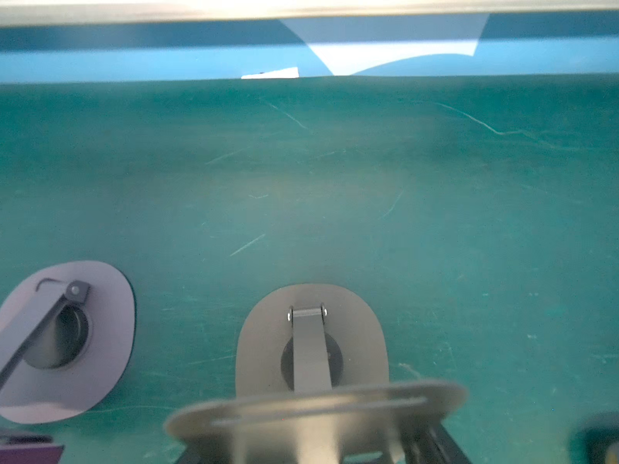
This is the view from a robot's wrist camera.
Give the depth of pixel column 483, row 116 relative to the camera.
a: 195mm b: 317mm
a
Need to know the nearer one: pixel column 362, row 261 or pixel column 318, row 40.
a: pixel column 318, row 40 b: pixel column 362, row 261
b
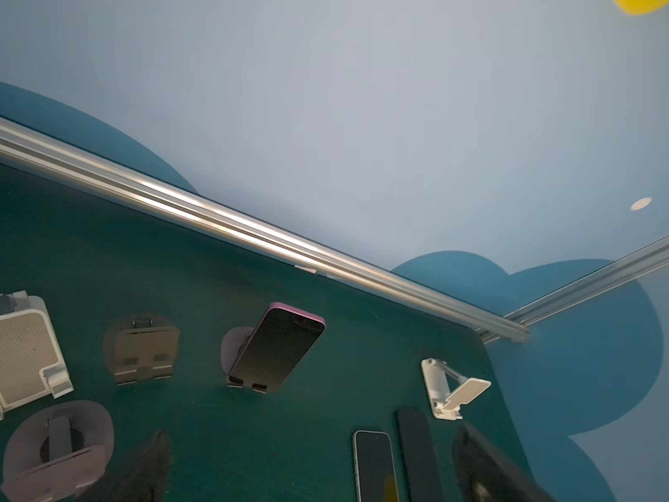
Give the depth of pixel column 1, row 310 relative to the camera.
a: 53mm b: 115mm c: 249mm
c
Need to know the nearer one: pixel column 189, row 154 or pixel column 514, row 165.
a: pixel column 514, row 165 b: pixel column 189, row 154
b
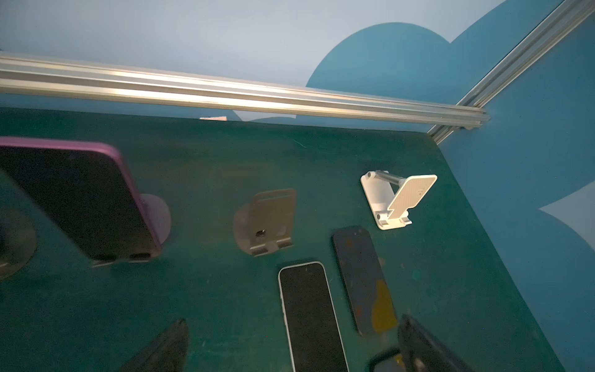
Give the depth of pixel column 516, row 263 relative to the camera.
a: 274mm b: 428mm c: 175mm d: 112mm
b
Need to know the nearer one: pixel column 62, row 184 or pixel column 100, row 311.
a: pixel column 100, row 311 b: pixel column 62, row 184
b
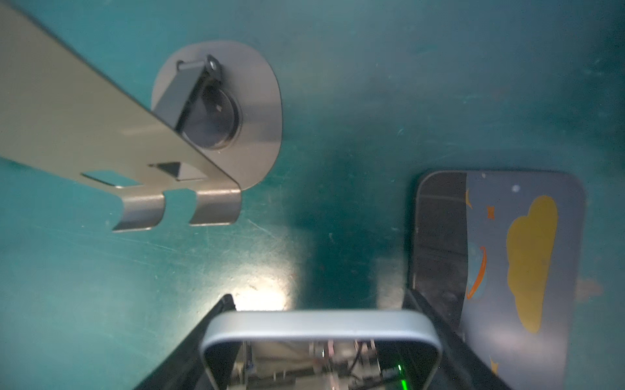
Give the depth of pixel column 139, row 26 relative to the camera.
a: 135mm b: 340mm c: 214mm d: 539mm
a
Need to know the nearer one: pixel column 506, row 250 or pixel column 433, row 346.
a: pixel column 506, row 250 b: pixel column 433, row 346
b
